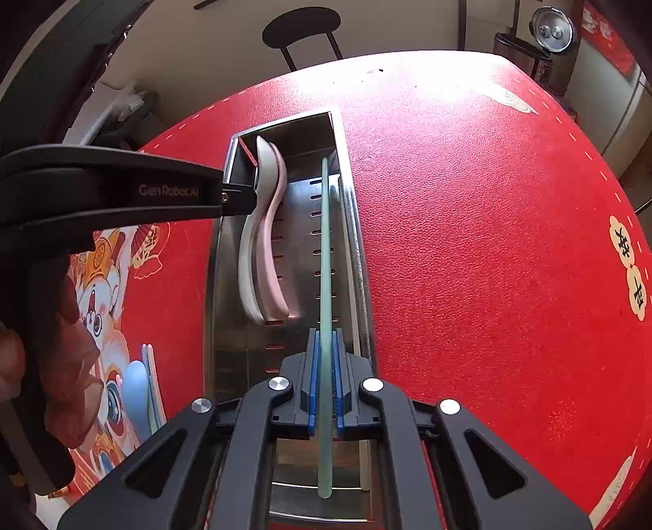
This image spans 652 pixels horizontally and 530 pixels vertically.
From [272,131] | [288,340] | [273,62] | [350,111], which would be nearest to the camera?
[288,340]

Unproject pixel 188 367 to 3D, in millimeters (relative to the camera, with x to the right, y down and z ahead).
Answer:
(-110, 78, 172)

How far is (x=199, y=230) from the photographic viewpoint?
216mm

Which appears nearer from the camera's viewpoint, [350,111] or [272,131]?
[272,131]

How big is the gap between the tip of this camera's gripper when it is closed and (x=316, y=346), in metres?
0.023

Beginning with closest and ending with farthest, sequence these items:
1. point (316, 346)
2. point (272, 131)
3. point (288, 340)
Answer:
point (316, 346), point (288, 340), point (272, 131)

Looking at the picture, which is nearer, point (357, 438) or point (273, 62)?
point (357, 438)

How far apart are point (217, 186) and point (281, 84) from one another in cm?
30.6

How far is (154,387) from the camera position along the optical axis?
6.55 inches

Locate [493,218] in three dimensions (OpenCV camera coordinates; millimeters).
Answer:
(131, -41, 158)

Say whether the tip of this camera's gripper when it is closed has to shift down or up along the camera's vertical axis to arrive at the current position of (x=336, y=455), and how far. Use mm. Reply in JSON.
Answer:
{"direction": "down", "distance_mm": 81}

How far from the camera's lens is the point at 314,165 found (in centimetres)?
20.7

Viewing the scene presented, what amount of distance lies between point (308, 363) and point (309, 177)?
0.161 metres

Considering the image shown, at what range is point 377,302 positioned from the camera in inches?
6.26

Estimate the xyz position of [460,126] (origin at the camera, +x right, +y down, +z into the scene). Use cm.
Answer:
(13.6, -14.5, 19.3)

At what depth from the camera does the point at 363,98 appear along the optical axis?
23.2 cm

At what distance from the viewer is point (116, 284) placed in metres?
0.227

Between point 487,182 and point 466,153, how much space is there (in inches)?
1.43

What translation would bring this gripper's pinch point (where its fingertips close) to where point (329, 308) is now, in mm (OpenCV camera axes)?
(2, -17, 2)

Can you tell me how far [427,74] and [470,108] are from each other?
88 mm

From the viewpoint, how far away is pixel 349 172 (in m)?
0.148

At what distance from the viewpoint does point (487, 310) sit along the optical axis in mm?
140

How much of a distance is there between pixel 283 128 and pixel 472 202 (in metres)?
0.166

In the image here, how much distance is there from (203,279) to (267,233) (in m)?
0.075

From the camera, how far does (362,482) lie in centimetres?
11.4

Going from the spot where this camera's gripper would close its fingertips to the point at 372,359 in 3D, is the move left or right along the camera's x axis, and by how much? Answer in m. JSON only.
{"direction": "right", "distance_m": 0.021}
